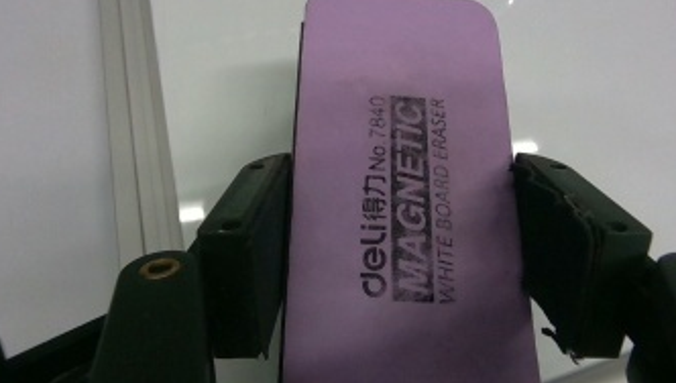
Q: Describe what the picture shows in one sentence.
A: A close-up view shows a purple deli magnetic whiteboard eraser between the dark jaws of a gripper, with a pale, shiny surface behind it.
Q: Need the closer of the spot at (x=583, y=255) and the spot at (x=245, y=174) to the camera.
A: the spot at (x=583, y=255)
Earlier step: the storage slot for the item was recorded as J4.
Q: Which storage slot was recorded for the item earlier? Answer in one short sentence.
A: The recorded storage slot was J4.
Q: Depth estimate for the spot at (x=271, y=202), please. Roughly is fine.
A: roughly 8 cm
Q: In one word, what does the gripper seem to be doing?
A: Grasping
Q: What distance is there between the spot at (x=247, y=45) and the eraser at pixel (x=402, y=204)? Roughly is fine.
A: roughly 11 cm
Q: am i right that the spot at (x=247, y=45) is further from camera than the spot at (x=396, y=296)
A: yes
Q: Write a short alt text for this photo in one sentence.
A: A purple whiteboard eraser sits between two black gripper jaws in front of a white surface.
